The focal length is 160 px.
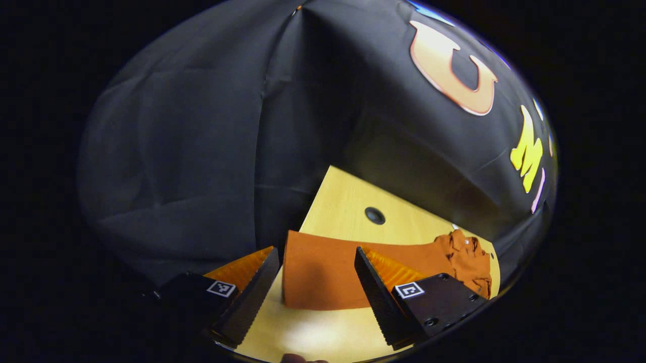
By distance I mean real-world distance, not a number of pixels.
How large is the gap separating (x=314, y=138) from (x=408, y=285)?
37.9 cm

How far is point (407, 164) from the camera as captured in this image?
362mm

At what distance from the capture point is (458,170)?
12.10 inches

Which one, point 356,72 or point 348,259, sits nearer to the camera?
point 348,259

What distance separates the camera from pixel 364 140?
1.191 feet

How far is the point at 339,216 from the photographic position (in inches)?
10.96

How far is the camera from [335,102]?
0.31 metres

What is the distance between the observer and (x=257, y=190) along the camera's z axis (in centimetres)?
44.1

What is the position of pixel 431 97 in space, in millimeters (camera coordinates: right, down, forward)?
(232, -209, 232)

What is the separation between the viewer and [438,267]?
221mm

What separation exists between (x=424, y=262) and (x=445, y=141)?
11.85 inches

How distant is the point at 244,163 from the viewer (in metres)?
0.34

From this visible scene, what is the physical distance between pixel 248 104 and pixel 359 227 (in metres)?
0.35

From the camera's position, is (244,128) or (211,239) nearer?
(244,128)

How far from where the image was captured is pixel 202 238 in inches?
14.05

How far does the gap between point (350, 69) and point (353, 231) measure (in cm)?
35.7

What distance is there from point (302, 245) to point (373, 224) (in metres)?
0.16

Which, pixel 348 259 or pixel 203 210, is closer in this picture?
pixel 348 259

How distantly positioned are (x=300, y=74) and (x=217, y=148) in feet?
0.82

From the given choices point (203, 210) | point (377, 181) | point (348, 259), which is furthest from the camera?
point (377, 181)

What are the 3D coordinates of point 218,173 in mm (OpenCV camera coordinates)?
(-234, -29, 315)

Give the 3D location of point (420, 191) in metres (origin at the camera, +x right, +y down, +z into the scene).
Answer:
(0.285, 0.021, 0.401)

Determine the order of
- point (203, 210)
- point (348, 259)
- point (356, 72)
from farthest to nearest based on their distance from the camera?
1. point (203, 210)
2. point (356, 72)
3. point (348, 259)
